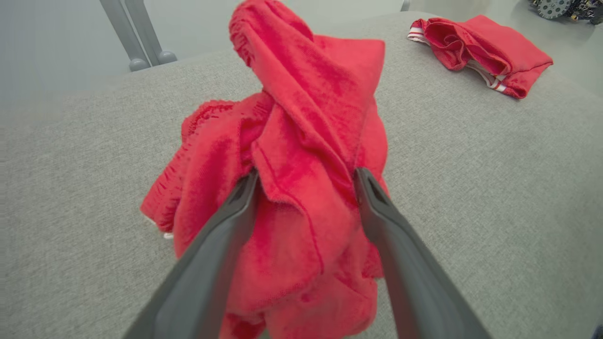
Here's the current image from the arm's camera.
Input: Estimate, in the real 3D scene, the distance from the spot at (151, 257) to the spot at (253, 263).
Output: 94 mm
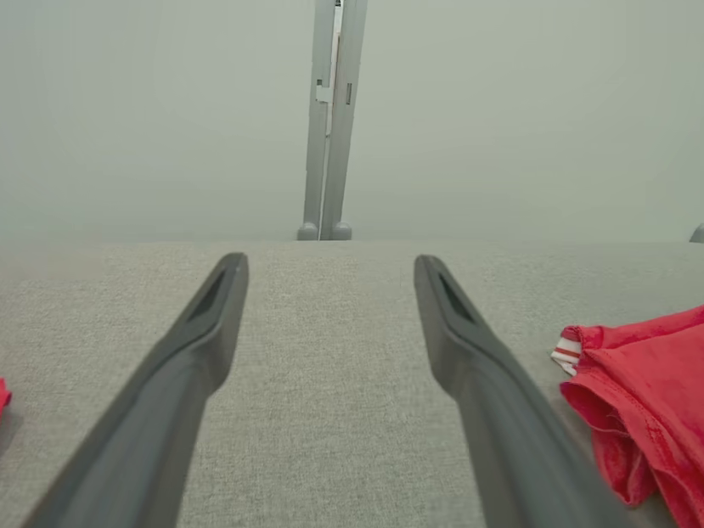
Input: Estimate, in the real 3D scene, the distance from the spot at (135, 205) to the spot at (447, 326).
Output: 746 mm
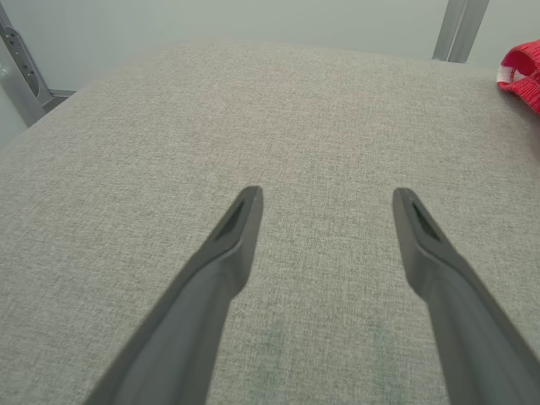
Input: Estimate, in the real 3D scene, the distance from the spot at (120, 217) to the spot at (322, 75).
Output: 225 mm
